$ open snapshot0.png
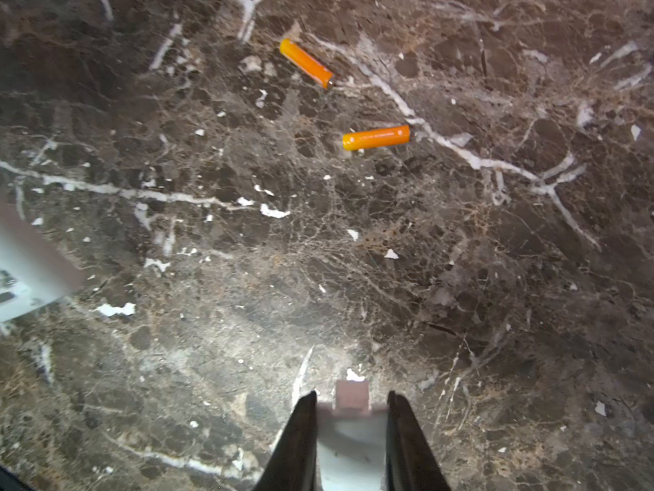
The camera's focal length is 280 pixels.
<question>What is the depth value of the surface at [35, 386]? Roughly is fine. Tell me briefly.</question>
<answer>The camera depth at the surface at [35, 386] is 22 centimetres.</answer>
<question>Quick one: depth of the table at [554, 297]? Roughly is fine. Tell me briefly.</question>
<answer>The camera depth at the table at [554, 297] is 16 centimetres.</answer>
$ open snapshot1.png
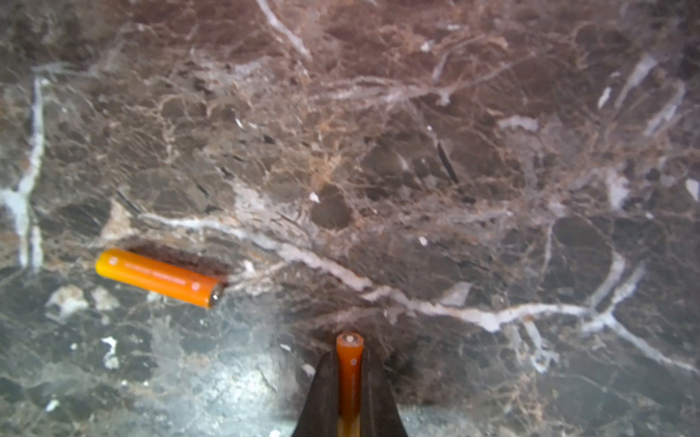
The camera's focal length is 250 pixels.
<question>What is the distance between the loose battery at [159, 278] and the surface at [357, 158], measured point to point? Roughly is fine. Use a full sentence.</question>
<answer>Between the loose battery at [159, 278] and the surface at [357, 158], the distance is 8 centimetres.</answer>
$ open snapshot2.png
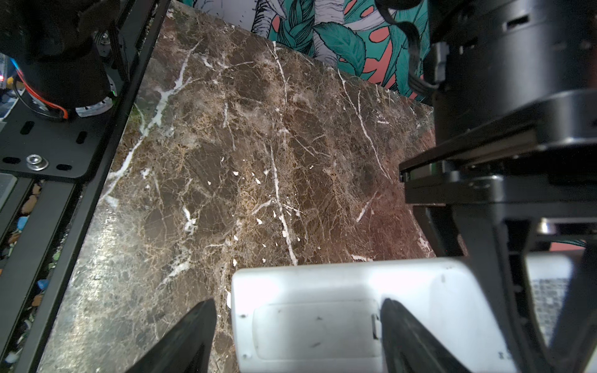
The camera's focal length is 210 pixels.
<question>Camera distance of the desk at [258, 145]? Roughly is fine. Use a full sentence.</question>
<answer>The desk at [258, 145] appears at a camera distance of 32 centimetres.</answer>
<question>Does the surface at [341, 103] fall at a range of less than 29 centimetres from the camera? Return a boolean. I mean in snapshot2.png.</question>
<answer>False</answer>
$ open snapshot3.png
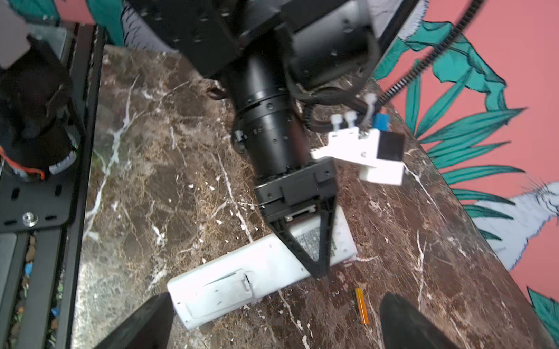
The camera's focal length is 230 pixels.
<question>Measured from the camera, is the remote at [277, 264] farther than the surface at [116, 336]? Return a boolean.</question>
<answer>True</answer>
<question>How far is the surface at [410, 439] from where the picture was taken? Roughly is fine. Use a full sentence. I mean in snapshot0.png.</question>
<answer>Relative to the camera, the surface at [410, 439] sits at a depth of 7 centimetres.</answer>
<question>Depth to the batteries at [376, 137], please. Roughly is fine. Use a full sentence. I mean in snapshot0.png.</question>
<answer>The estimated depth of the batteries at [376, 137] from the camera is 18 centimetres.</answer>
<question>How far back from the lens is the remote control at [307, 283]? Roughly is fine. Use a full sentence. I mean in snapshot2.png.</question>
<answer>Along the camera's viewing axis, the remote control at [307, 283] is 10 centimetres out.</answer>
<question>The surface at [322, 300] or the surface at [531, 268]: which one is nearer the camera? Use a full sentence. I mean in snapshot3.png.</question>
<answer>Between the surface at [322, 300] and the surface at [531, 268], the one that comes first in depth is the surface at [322, 300].</answer>
